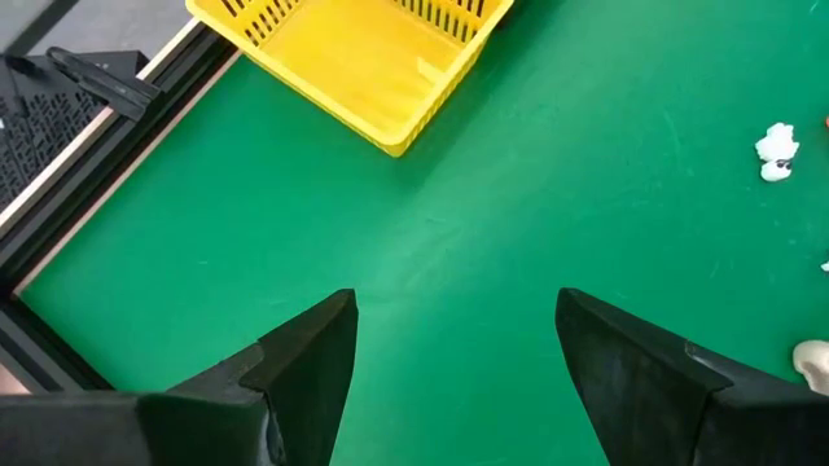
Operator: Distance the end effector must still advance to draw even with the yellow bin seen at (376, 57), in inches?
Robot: Approximately 8 inches.
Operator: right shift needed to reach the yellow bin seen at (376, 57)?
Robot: No.
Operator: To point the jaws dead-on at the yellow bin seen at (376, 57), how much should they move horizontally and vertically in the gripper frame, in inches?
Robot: Left by 1 inch, up by 3 inches.
